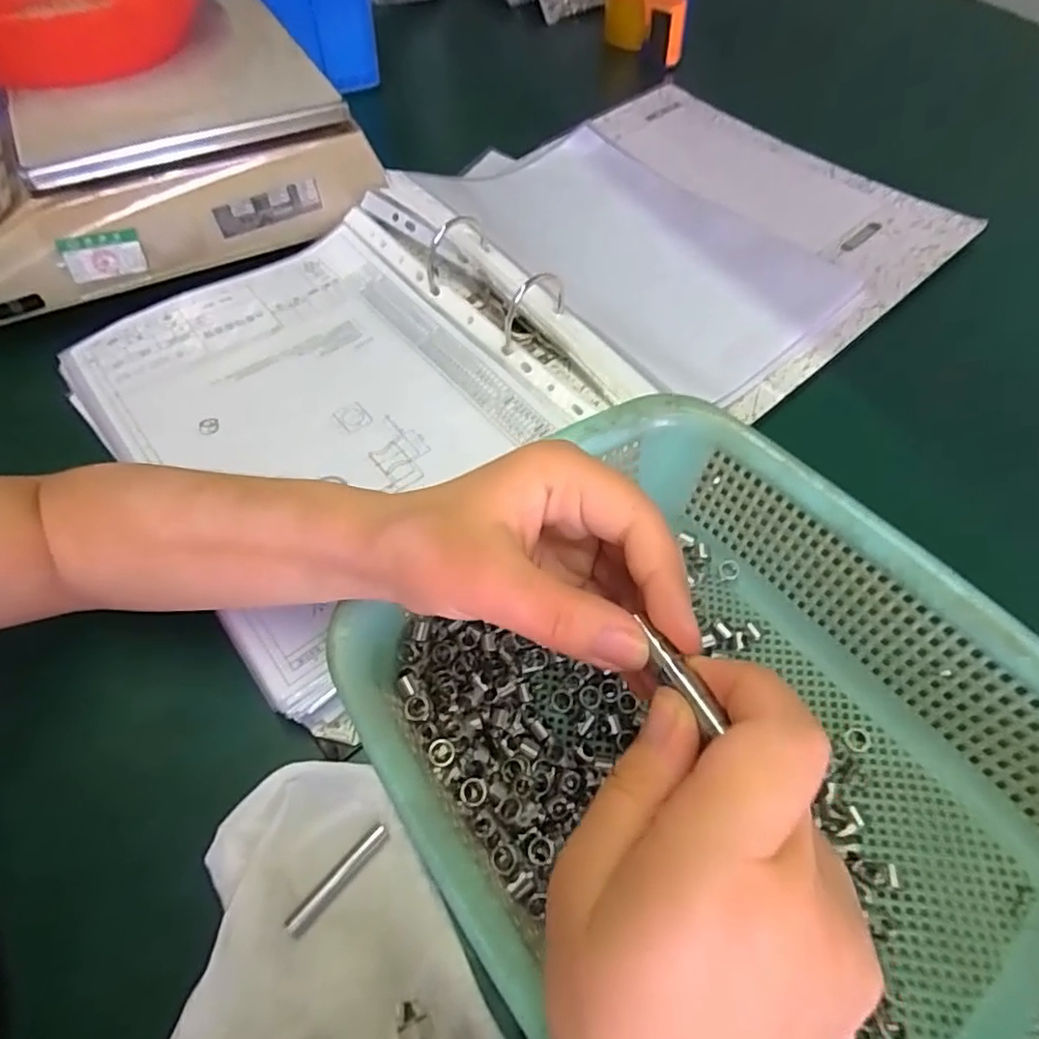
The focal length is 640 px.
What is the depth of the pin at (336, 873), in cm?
26.5
